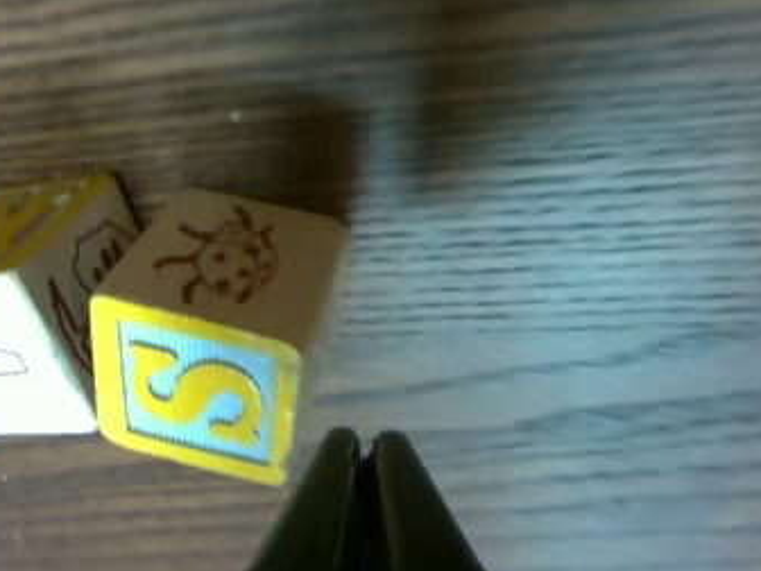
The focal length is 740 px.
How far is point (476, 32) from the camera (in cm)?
10.0
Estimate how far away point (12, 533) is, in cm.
19.0
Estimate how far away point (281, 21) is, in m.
0.105
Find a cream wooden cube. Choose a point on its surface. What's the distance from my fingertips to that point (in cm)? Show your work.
Where the fingertips would meet: pixel (361, 470), depth ≈ 9.5 cm
Cream wooden cube: pixel (216, 297), depth ≈ 10.0 cm
Forward = object depth − fingertip depth = 10.0 − 9.5 = 0.5 cm
Right of the fingertips ≈ -2.0 cm
Down from the fingertips ≈ -2.2 cm
Straight-line distance = √(forward² + right² + down²) = √(0.5² + (-2.0)² + (-2.2)²) = 3.0 cm
